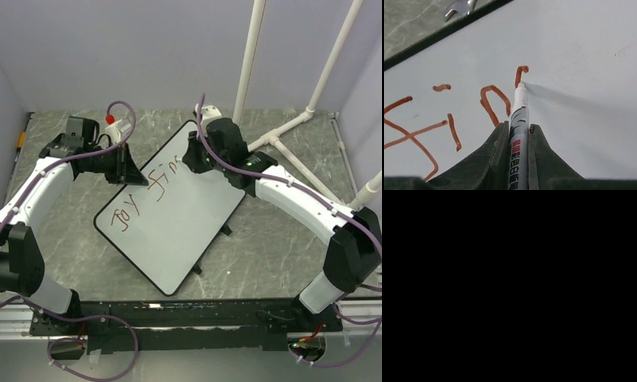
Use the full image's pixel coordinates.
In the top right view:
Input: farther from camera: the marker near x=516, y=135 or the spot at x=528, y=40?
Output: spot at x=528, y=40
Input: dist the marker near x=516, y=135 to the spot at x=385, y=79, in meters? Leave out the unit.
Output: 0.101
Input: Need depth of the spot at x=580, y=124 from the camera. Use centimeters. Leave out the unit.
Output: 19.3
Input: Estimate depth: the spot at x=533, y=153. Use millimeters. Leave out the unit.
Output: 100
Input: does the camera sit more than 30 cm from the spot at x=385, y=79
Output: no
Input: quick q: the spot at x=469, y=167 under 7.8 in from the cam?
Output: yes
